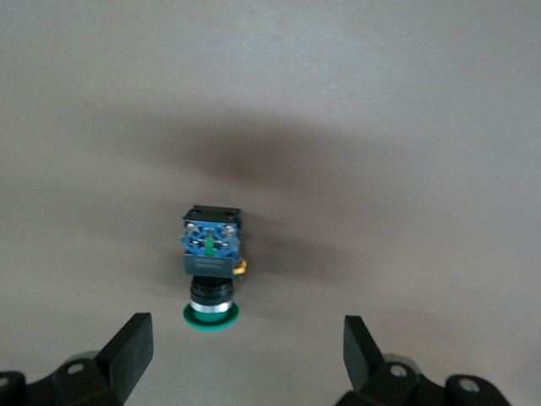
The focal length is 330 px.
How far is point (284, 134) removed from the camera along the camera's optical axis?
20.8 cm

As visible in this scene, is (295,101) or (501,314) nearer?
(295,101)

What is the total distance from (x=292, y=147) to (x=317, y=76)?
0.045 meters

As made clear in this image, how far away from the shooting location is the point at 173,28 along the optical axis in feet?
0.625

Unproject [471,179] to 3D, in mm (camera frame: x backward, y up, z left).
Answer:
(-215, 16, -132)

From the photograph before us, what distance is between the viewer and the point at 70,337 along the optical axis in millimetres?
262

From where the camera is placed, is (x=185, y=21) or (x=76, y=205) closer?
(x=185, y=21)

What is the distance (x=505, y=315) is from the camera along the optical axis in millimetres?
248

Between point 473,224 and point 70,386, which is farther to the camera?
point 473,224

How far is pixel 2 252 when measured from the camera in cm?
23.9

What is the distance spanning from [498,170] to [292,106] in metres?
0.142

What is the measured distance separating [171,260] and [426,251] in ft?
0.604

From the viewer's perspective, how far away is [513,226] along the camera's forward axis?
0.738 feet

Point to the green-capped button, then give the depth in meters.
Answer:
(210, 251), 0.205 meters

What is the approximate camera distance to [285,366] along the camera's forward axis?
0.267 meters

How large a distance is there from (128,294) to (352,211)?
0.583ft

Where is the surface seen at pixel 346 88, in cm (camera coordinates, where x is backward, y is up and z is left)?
(-19.9, 7.1, -4.5)

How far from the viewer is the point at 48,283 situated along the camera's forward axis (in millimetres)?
246
